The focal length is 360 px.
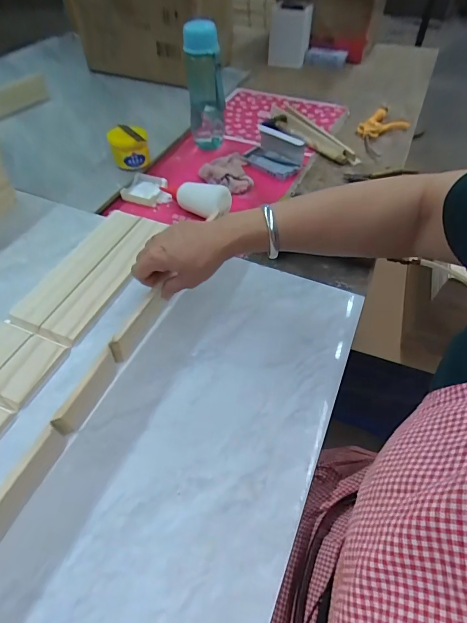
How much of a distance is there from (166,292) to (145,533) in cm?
27.6

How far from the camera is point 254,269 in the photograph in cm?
56.4

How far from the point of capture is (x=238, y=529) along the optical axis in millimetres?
352

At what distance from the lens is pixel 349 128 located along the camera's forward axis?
1.008 metres

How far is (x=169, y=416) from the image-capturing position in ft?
1.401

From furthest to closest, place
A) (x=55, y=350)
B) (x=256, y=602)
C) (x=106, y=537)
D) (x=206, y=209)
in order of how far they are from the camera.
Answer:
1. (x=206, y=209)
2. (x=55, y=350)
3. (x=106, y=537)
4. (x=256, y=602)

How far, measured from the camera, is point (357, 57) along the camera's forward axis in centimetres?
157.7

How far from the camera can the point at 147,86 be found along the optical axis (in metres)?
0.997

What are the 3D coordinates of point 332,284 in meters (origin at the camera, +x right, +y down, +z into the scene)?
(0.156, -0.043, 0.563)

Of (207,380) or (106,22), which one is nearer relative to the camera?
(207,380)

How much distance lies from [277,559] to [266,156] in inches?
29.65

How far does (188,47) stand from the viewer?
26.99 inches

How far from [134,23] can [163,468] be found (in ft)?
3.467

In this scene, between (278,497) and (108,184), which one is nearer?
(278,497)

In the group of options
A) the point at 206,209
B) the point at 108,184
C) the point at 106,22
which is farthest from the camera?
the point at 106,22

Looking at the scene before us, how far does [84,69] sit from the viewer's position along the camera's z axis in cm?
112.1

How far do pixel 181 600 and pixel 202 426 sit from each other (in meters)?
0.159

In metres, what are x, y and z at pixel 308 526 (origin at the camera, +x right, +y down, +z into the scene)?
(0.079, 0.228, 0.377)

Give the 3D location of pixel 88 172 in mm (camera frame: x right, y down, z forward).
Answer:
(-315, -301, 771)

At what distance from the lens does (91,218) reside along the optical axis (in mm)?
653

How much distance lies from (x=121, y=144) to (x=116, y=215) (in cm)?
17.7
